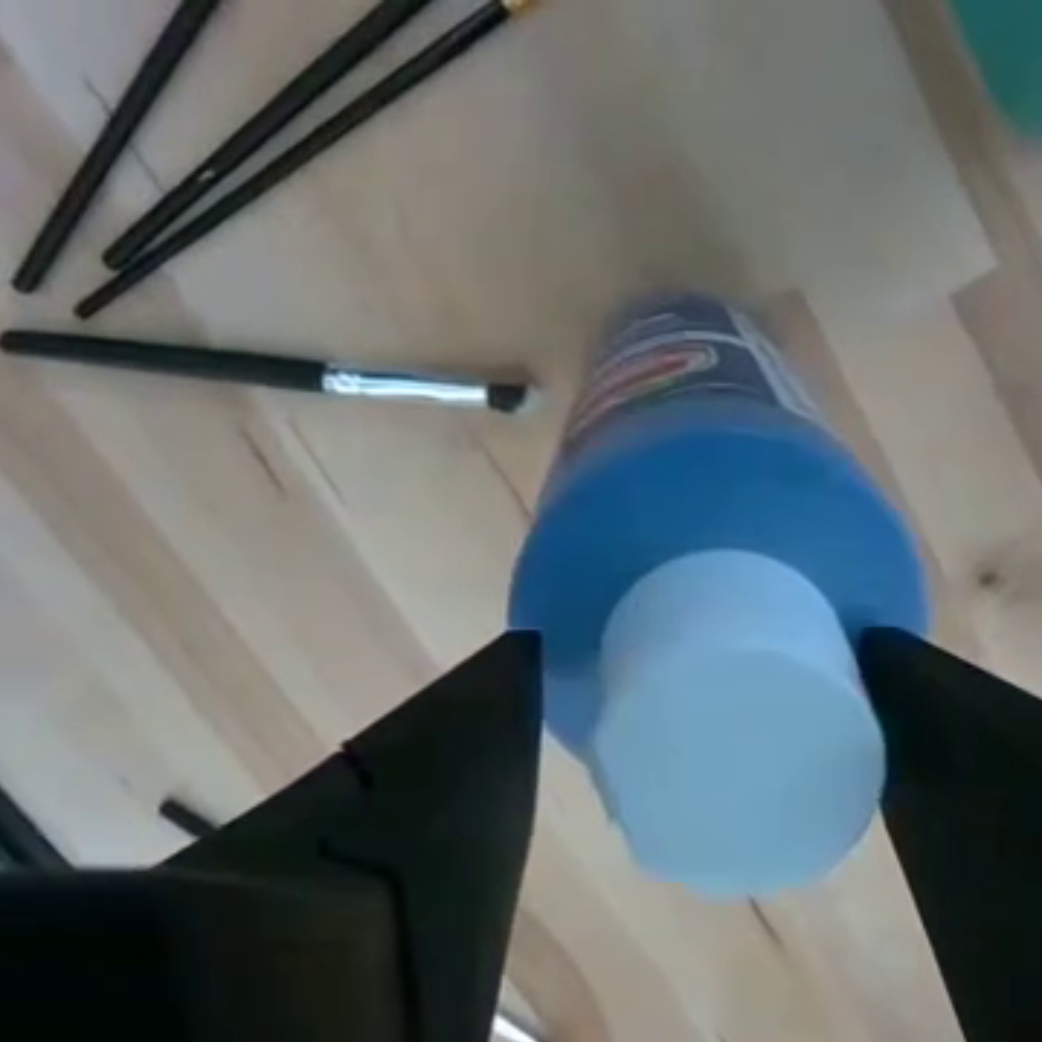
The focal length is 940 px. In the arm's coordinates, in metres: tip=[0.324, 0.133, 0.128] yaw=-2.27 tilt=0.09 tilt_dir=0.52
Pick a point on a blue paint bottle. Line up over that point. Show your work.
Blue paint bottle: pixel (709, 581)
Going straight down, the gripper lands at: (724, 676)
Offset right in the image ≈ -0.002 m
Offset up in the image ≈ 0.015 m
Image right, in the arm's axes = (cos(yaw), sin(yaw)) = (cos(-2.27), sin(-2.27)) = (-0.644, -0.765)
Image up, in the arm's axes = (-sin(yaw), cos(yaw)) = (0.765, -0.644)
Move = offset right · image right + offset up · image up = -0.002 · (-0.644, -0.765) + 0.015 · (0.765, -0.644) = (0.013, -0.008) m
Goal = tip + move = (0.324, 0.133) + (0.013, -0.008) = (0.337, 0.125) m
Distance to move = √(0.013² + (-0.008)²) = 0.015 m
Already lined up (within 0.02 m)? 0.015 < 0.02, so yes
